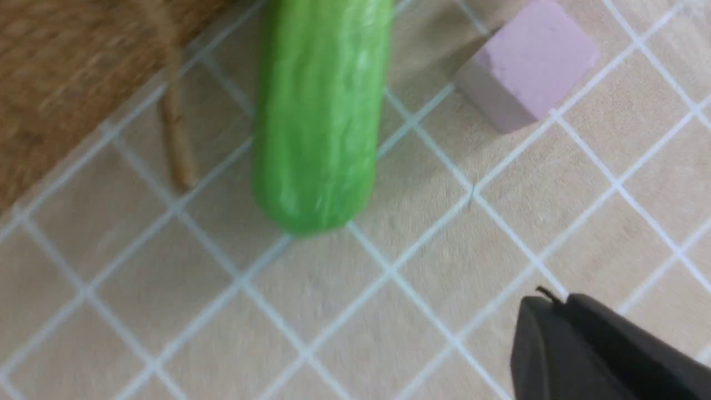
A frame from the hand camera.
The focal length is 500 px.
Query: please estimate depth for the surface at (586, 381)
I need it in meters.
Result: It's about 0.086 m away.
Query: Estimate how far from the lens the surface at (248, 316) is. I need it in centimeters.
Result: The surface at (248, 316) sits about 21.6 cm away.
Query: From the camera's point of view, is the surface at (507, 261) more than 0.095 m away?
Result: yes
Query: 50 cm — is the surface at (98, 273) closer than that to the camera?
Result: yes
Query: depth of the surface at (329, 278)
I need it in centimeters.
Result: 21.8 cm.
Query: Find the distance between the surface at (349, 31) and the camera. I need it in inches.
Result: It's about 6.6 in away.
